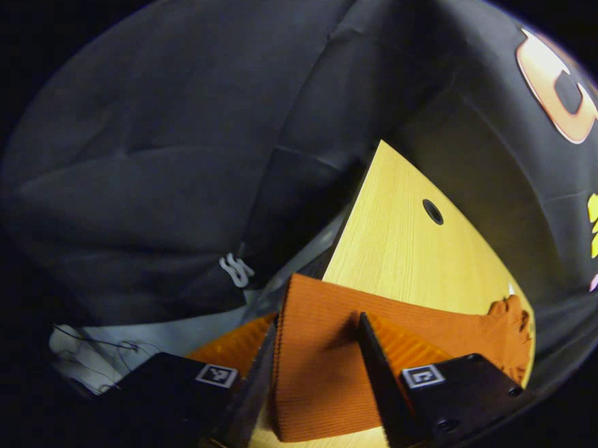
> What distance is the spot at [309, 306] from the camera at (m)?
roughly 0.116 metres
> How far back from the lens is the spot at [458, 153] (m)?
roughly 0.307 metres
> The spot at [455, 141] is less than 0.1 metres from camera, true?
no
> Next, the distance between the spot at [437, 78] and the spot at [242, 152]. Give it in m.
roughly 0.371 metres
